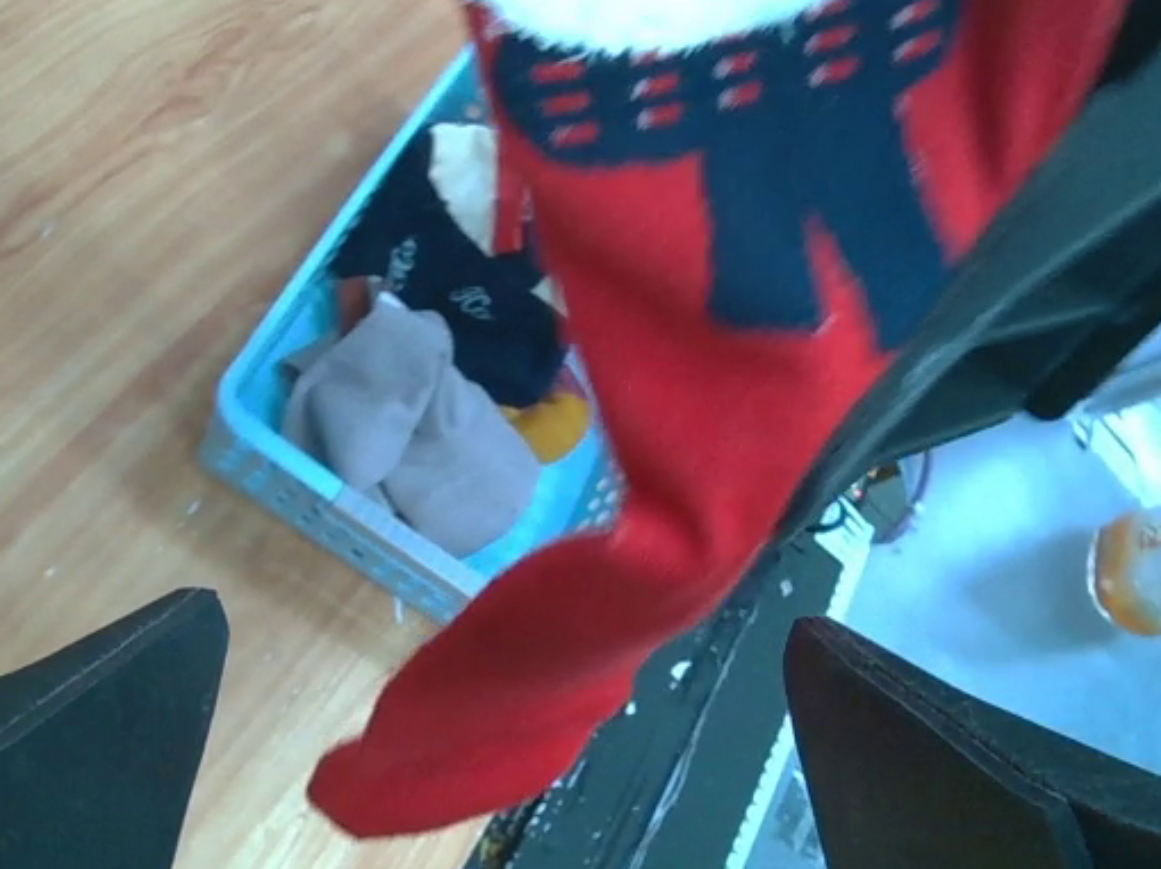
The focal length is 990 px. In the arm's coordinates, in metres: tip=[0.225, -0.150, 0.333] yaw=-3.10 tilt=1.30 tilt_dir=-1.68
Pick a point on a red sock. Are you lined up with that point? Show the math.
Red sock: pixel (750, 260)
Where the gripper would land, going straight down: (497, 621)
Gap right in the image: about -0.002 m
Gap up in the image: about 0.026 m
Image right, in the arm's axes = (cos(yaw), sin(yaw)) = (cos(-3.10), sin(-3.10)) = (-0.999, -0.042)
Image up, in the arm's axes = (-sin(yaw), cos(yaw)) = (0.042, -0.999)
Move = gap right * image right + gap up * image up = -0.002 * (-0.999, -0.042) + 0.026 * (0.042, -0.999) = (0.003, -0.026) m
Goal = tip + move = (0.225, -0.150) + (0.003, -0.026) = (0.228, -0.176) m
Distance to move = sqrt(0.003^2 + (-0.026)^2) = 0.026 m
Lined up (within 0.02 m)? 0.026 >= 0.02, so no
